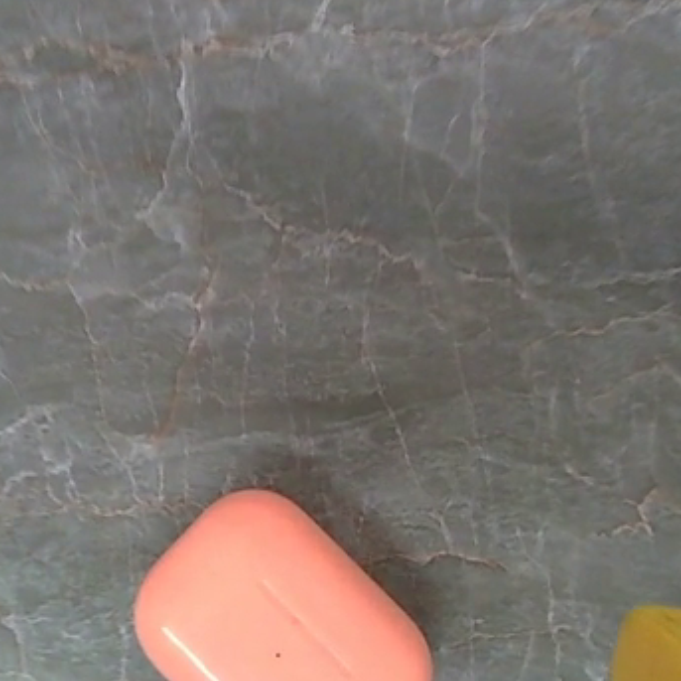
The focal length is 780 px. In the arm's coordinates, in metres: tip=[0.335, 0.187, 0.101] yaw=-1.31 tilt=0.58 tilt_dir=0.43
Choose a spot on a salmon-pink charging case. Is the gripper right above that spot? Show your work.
Salmon-pink charging case: pixel (267, 628)
Going straight down, the gripper lands at: (297, 560)
Error right in the image: about -0.007 m
Error up in the image: about -0.013 m
Image right, in the arm's axes = (cos(yaw), sin(yaw)) = (cos(-1.31), sin(-1.31)) = (0.258, -0.966)
Image up, in the arm's axes = (-sin(yaw), cos(yaw)) = (0.966, 0.258)
Move = error right * image right + error up * image up = -0.007 * (0.258, -0.966) + (-0.013) * (0.966, 0.258) = (-0.014, 0.003) m
New position = tip + move = (0.335, 0.187) + (-0.014, 0.003) = (0.321, 0.190) m
Distance to move = sqrt((-0.014)^2 + 0.003^2) = 0.014 m
Lined up (within 0.02 m)? 0.014 < 0.02, so yes
